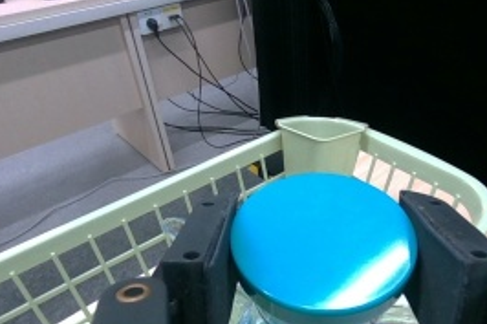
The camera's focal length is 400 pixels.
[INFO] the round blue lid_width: 3.9 centimetres
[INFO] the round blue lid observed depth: 8.2 centimetres
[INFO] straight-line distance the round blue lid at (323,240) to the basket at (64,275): 31.7 centimetres
